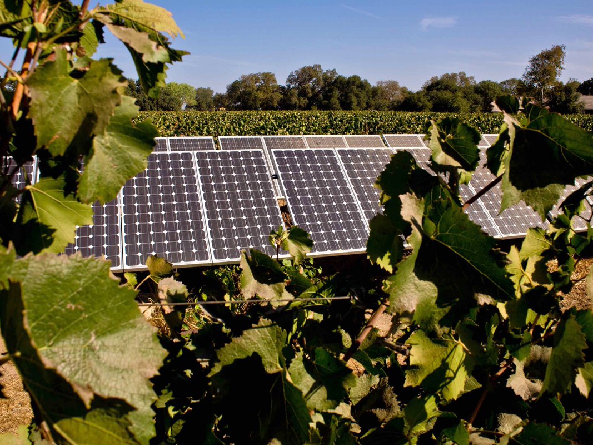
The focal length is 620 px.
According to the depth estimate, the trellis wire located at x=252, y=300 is 3.8 feet from the camera.
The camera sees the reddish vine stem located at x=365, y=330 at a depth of 4.2 feet.
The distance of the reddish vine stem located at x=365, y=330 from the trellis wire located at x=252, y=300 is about 0.8 feet.
